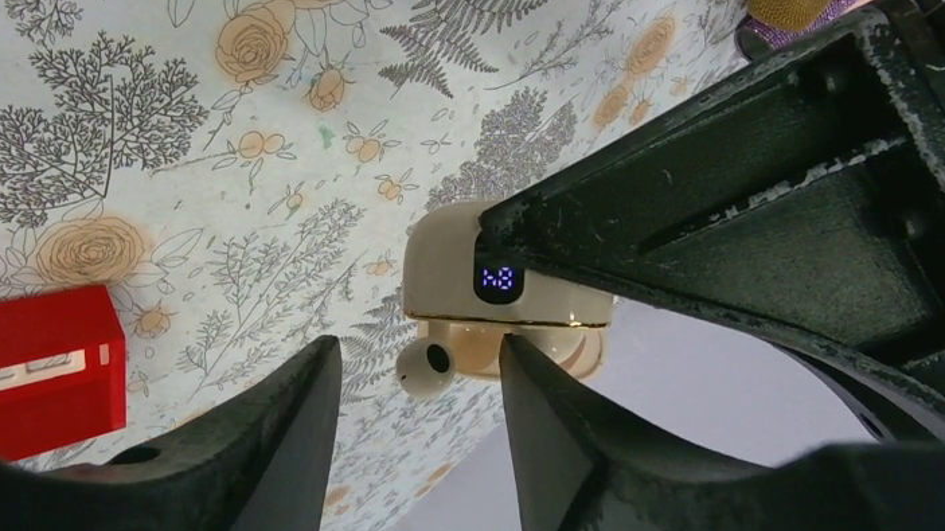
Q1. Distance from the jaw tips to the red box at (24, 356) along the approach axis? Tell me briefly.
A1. 2.9 centimeters along the approach axis.

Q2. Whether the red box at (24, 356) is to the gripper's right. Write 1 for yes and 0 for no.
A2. 0

